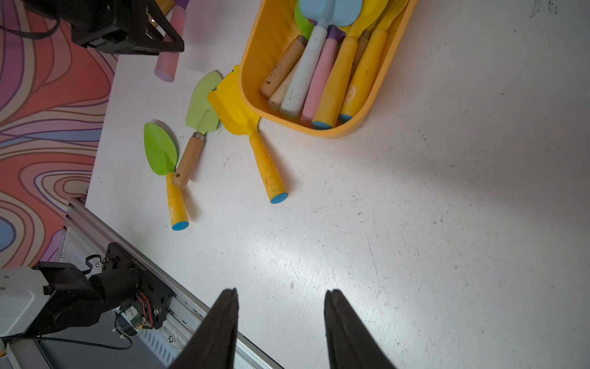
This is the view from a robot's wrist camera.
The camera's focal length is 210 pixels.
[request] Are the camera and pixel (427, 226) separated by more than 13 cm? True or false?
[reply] true
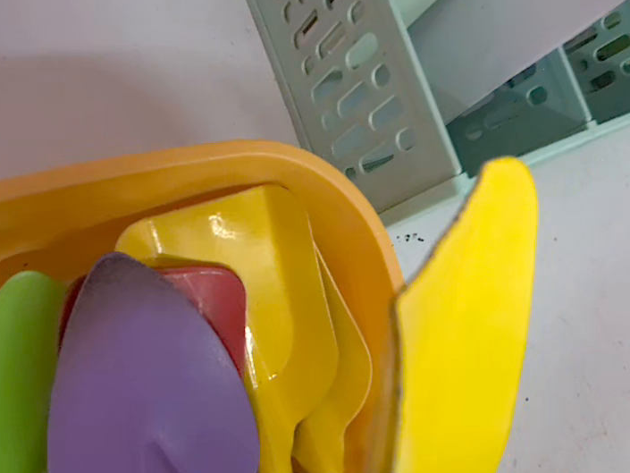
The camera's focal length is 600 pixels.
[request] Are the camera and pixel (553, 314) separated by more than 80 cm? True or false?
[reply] false
